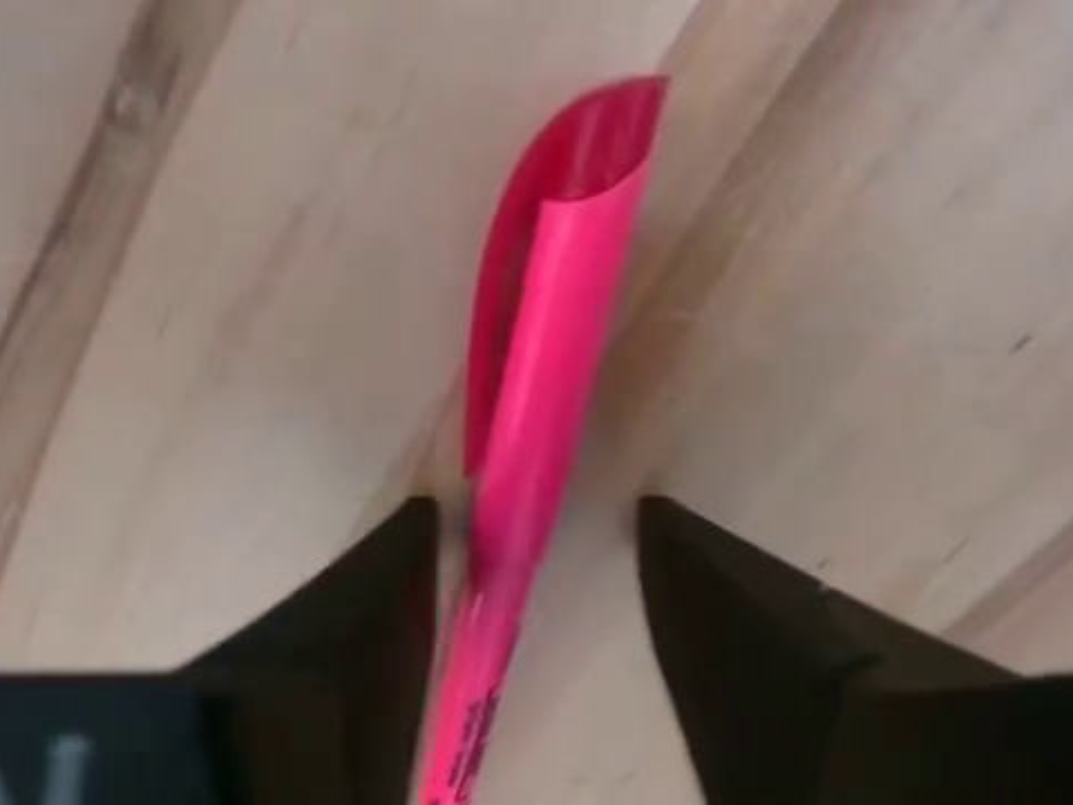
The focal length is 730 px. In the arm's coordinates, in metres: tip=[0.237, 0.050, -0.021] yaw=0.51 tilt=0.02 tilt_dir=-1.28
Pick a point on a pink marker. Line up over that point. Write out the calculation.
Pink marker: pixel (537, 425)
Spot straight below the gripper: (544, 535)
Offset right in the image ≈ -0.002 m
Offset up in the image ≈ 0.022 m
Image right, in the arm's axes = (cos(yaw), sin(yaw)) = (cos(0.51), sin(0.51)) = (0.873, 0.488)
Image up, in the arm's axes = (-sin(yaw), cos(yaw)) = (-0.488, 0.873)
Move = offset right * image right + offset up * image up = -0.002 * (0.873, 0.488) + 0.022 * (-0.488, 0.873) = (-0.012, 0.018) m
Target = tip + move = (0.237, 0.050) + (-0.012, 0.018) = (0.225, 0.068) m
Length of the move = sqrt((-0.012)^2 + 0.018^2) = 0.022 m
Lined up to begin with (within 0.02 m)? 0.022 >= 0.02, so no
